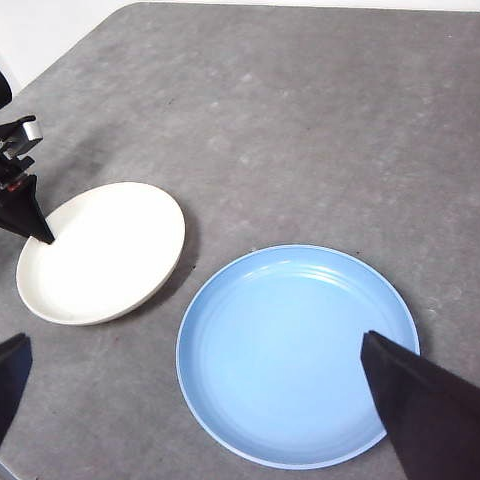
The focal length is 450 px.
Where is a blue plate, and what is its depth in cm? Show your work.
Pixel: (273, 384)
Endpoints: (250, 459), (335, 251)
Span in the image = sqrt((335 - 250)^2 + (459 - 251)^2) = 225 px
Real span: about 19.6 cm
Depth = focal length * real span / span in the image = 450 * 19.6 / 225 = 39.2 cm
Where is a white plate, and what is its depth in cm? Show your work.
Pixel: (113, 252)
Endpoints: (20, 295), (182, 214)
Span in the image = sqrt((182 - 20)^2 + (295 - 214)^2) = 181 px
Real span: about 19.6 cm
Depth = focal length * real span / span in the image = 450 * 19.6 / 181 = 48.7 cm
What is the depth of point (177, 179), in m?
0.582
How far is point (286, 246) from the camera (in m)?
0.442
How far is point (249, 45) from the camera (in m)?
0.734
